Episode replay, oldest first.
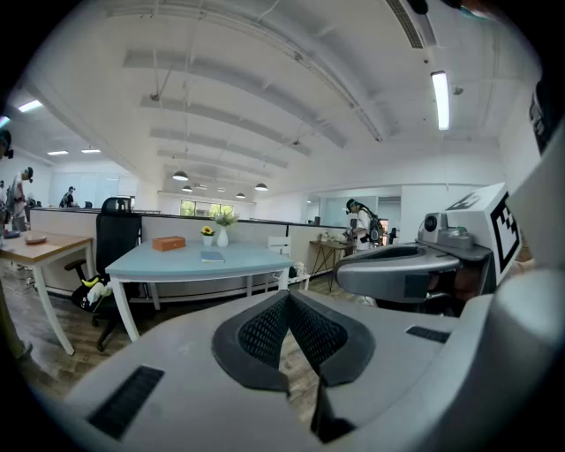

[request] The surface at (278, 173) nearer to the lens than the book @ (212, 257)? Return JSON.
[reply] {"value": false}
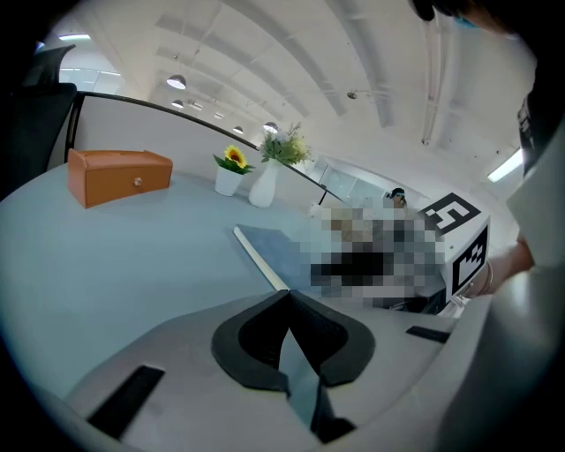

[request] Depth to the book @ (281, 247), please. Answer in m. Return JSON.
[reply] {"value_m": 0.29}
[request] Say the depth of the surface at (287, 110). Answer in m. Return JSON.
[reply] {"value_m": 4.01}
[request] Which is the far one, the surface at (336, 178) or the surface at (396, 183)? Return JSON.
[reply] {"value": "surface at (336, 178)"}
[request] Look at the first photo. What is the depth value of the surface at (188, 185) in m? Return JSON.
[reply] {"value_m": 5.36}
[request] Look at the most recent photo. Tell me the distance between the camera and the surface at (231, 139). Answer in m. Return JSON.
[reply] {"value_m": 0.56}
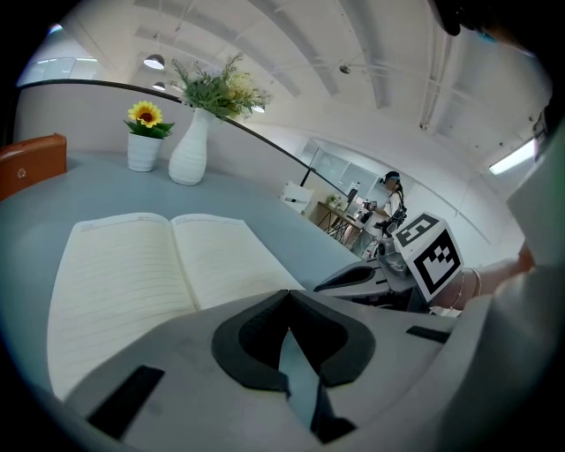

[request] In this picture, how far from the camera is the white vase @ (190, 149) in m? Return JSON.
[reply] {"value_m": 0.27}
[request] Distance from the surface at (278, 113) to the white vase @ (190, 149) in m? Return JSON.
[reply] {"value_m": 5.41}
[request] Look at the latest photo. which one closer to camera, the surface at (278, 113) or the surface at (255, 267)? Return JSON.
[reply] {"value": "surface at (255, 267)"}
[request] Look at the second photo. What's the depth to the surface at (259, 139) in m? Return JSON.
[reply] {"value_m": 4.78}
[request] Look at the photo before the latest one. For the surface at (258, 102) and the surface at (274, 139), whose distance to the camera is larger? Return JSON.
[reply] {"value": "surface at (258, 102)"}
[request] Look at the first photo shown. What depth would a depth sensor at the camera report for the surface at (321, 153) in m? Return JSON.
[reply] {"value_m": 4.38}
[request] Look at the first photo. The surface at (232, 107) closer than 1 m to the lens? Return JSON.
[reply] {"value": false}
